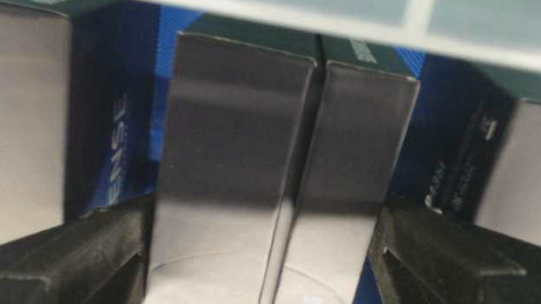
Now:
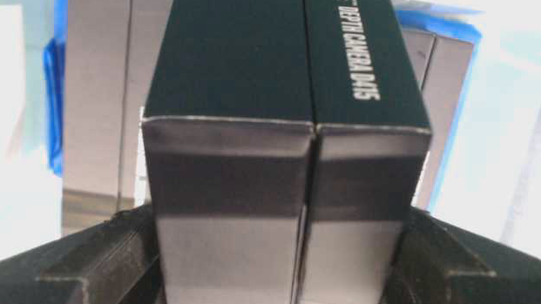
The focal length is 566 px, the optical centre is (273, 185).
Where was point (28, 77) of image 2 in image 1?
out of view
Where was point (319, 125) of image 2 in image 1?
moved
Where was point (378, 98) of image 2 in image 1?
moved
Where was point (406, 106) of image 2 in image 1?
moved
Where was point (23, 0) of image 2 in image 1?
out of view
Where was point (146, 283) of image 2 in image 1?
on the gripper
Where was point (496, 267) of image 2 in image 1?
on the gripper
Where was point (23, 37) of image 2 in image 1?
out of view
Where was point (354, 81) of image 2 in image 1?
moved
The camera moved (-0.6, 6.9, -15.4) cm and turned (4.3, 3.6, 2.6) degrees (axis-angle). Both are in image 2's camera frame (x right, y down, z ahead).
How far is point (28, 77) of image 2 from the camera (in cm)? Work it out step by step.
In image 1: out of view, so can't triangulate
Depth ≈ 34.0 cm
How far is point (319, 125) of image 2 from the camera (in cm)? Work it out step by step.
In image 1: it moved, so can't triangulate
Depth ≈ 9.8 cm
